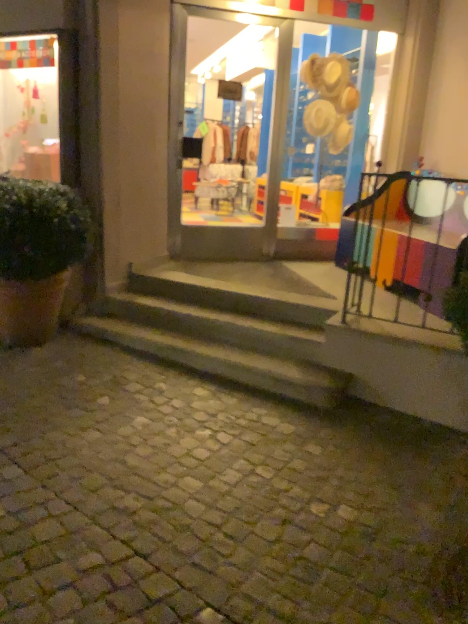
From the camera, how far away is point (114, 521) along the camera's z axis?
191cm

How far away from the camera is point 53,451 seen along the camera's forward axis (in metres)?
2.30

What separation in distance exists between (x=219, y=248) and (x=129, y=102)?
1599mm

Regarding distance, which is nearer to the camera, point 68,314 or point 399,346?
point 399,346

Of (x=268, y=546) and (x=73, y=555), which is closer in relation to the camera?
(x=73, y=555)

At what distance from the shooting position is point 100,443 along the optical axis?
2.39 m

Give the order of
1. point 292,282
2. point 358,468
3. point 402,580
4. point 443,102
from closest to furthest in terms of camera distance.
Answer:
point 402,580 → point 358,468 → point 292,282 → point 443,102

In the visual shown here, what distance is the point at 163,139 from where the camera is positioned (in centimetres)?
416

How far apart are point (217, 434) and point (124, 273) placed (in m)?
1.86

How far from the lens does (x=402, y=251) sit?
3.72 metres

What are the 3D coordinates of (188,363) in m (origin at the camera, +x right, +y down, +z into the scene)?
(-0.28, 0.36, 3.24)

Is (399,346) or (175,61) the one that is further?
(175,61)

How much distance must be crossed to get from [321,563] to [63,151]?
3041 millimetres

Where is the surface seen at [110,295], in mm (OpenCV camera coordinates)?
(-927, -77, 3922)

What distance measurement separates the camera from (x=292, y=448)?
2490mm

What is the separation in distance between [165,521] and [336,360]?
152 centimetres

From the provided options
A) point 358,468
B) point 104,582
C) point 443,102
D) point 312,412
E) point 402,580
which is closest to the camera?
point 104,582

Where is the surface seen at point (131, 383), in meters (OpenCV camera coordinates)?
(-0.58, 0.45, 3.00)

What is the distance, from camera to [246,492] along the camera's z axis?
2.15 meters

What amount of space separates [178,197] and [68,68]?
147 centimetres

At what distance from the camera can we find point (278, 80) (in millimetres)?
4633

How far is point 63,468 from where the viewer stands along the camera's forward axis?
7.19ft

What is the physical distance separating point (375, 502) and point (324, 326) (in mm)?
1213
